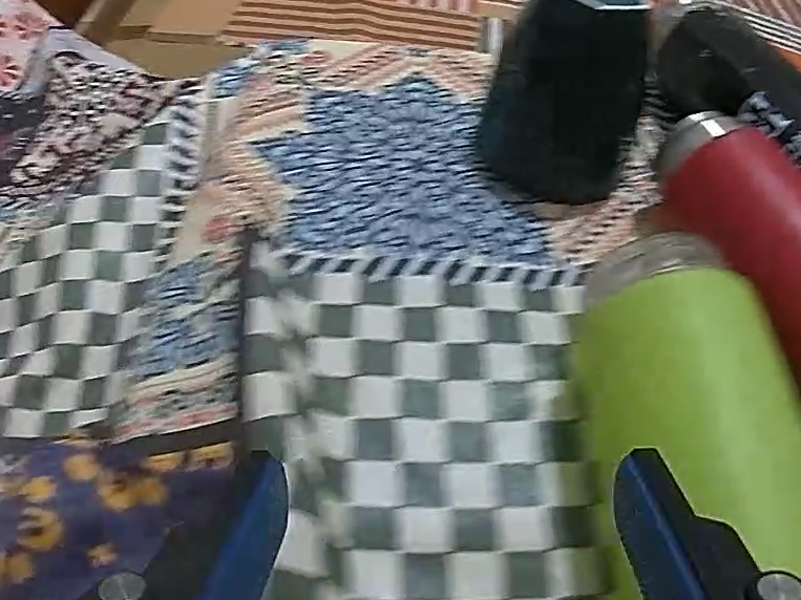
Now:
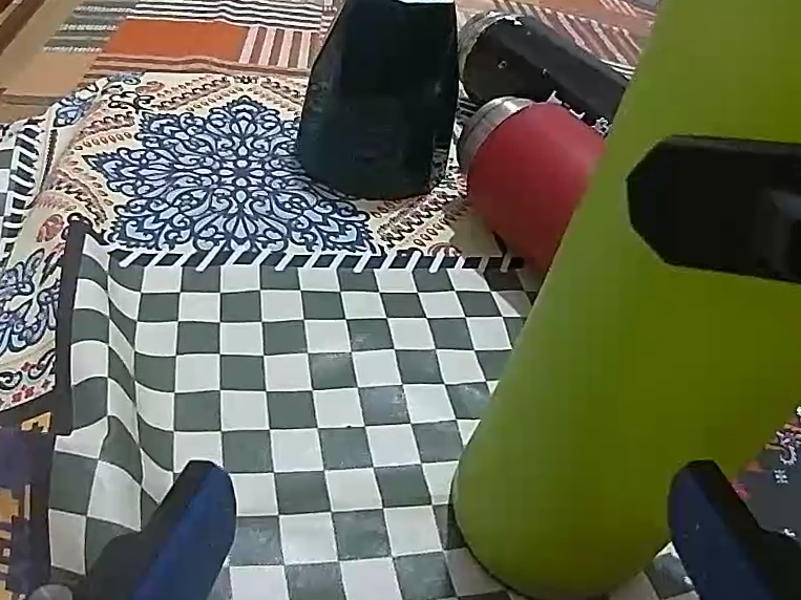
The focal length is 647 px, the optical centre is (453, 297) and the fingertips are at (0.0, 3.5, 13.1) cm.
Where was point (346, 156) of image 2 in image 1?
[529, 155]
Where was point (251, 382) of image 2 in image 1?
[427, 410]
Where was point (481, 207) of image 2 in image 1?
[671, 224]
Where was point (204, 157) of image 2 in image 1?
[377, 145]
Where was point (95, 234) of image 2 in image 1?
[265, 239]
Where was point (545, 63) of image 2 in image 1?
[739, 61]
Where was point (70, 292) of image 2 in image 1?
[244, 312]
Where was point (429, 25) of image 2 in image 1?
[624, 29]
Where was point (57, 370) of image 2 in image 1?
[233, 399]
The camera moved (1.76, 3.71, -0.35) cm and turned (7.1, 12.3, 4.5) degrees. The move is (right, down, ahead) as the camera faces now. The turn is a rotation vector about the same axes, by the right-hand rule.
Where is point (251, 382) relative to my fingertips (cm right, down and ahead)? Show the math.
Same point in image 1: (427, 410)
Lens distortion: small
Corrected for the turn = (427, 410) rotated by (-7.1, -12.3, -4.5) degrees = (294, 508)
Parallax in y = 508 − 382 = 126 px
Pixels from centre = 508 − 297 = 211 px
Depth = (focal length × move down − pixels from centre × move ahead) ÷ parallax = (647 × 3.71 − 211 × (-0.35)) ÷ 126 = (2400.37 − (-73.85)) ÷ 126 = 2474.22 ÷ 126 = 19.6 cm
Right of the camera ≈ -6.4 cm
Down from the camera ≈ 2.7 cm
Offset = (right, down, depth) − fingertips = (-6.4, 2.7, 19.6) − (0.0, 3.5, 13.1) = (-6.4, -0.8, 6.5) cm
Is that point where the fingertips would close? no
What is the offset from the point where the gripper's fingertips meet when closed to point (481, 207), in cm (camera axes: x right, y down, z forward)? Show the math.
Same point in image 1: (671, 224)
Lens distortion: small
Corrected for the turn = (671, 224) rotated by (-7.1, -12.3, -4.5) degrees = (521, 296)
Parallax in y = 296 − 207 = 89 px
Pixels from centre = 296 − 297 = -1 px
Depth = (focal length × move down − pixels from centre × move ahead) ÷ parallax = (647 × 3.71 − (-1) × (-0.35)) ÷ 89 = (2400.37 − 0.35) ÷ 89 = 2400.02 ÷ 89 = 27.0 cm
Right of the camera = (x − centre x) × depth ÷ focal length = (481 − 453) × 27.0 ÷ 647 = 1.2 cm
Down from the camera = (y − centre y) × depth ÷ focal length = (207 − 297) × 27.0 ÷ 647 = -3.8 cm
Offset = (right, down, depth) − fingertips = (1.2, -3.8, 27.0) − (0.0, 3.5, 13.1) = (1.2, -7.3, 13.9) cm
Is that point where the fingertips would close? no
